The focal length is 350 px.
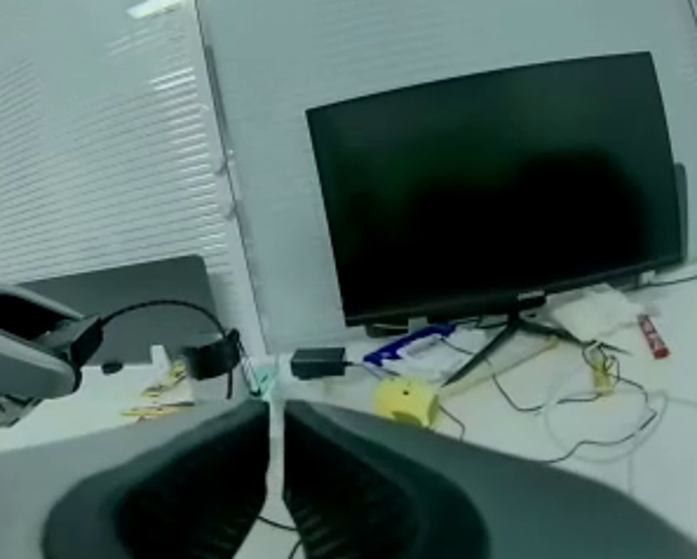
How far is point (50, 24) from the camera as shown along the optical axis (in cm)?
56.1

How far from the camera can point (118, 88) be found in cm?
62.2

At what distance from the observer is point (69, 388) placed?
0.175 meters

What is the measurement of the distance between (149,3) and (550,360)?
109.1 cm

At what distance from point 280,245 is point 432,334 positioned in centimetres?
34.9

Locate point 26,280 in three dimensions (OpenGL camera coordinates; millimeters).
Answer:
(-880, -35, -738)

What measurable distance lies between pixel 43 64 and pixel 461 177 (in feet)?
3.374

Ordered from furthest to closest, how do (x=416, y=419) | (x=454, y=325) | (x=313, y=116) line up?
(x=454, y=325)
(x=313, y=116)
(x=416, y=419)

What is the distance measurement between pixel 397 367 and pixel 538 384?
220mm

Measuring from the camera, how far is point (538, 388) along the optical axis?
0.515m

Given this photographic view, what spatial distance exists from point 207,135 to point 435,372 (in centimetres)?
62.4

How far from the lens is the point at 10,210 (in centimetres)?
68.5

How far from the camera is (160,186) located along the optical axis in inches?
26.98

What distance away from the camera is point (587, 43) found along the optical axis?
2.055 ft

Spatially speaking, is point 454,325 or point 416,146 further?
point 454,325

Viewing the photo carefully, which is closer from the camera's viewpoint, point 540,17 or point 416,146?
point 416,146

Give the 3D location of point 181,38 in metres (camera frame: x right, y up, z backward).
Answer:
(-0.349, 0.523, -0.600)

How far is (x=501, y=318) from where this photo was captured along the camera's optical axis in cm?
70.7

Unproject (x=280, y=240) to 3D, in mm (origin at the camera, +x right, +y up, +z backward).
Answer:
(-140, 79, -720)

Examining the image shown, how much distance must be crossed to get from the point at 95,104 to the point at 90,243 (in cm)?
34.5

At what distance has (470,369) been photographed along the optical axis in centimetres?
59.5

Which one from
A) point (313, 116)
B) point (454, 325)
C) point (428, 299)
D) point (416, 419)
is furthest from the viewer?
point (454, 325)

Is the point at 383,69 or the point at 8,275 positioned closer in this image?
the point at 383,69
